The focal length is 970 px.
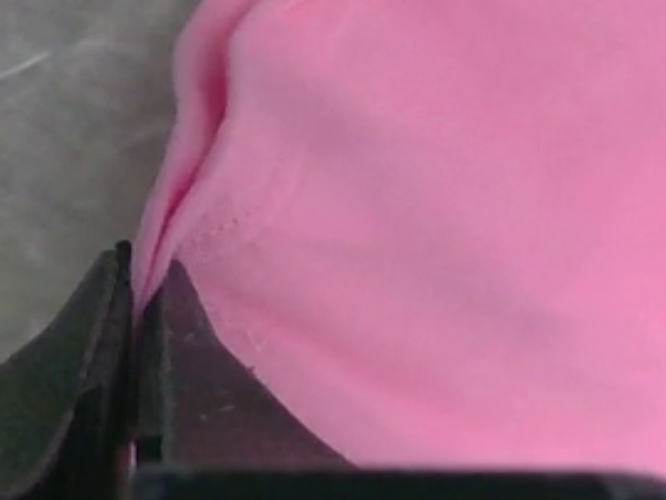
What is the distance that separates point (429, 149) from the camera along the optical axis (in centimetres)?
22.2

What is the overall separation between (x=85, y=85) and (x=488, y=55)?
9.0cm

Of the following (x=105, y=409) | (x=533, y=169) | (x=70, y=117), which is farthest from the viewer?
(x=533, y=169)

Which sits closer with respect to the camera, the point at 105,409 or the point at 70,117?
the point at 105,409

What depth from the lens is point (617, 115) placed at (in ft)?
0.766

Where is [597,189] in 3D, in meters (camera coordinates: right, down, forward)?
(0.061, -0.015, 0.238)

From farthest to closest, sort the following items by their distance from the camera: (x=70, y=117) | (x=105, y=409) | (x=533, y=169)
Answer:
1. (x=533, y=169)
2. (x=70, y=117)
3. (x=105, y=409)

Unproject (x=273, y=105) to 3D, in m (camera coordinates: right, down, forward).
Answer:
(-0.013, -0.032, 0.209)

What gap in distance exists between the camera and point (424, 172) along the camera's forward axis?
0.732ft

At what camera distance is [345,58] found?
21.1 cm

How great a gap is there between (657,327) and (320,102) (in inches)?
4.14

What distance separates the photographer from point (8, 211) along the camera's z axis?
212 mm

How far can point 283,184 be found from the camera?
215mm

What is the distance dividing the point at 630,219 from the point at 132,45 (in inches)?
4.90

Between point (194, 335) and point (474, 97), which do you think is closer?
point (194, 335)

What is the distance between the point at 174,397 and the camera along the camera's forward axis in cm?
9.0

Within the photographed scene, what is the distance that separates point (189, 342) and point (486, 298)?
14.1 cm

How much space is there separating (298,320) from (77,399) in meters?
0.138

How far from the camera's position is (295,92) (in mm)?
210

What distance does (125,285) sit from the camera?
127 millimetres

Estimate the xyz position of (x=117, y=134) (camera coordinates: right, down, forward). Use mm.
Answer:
(-48, -26, 213)

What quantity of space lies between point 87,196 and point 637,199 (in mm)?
129

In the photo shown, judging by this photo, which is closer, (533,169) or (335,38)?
(335,38)
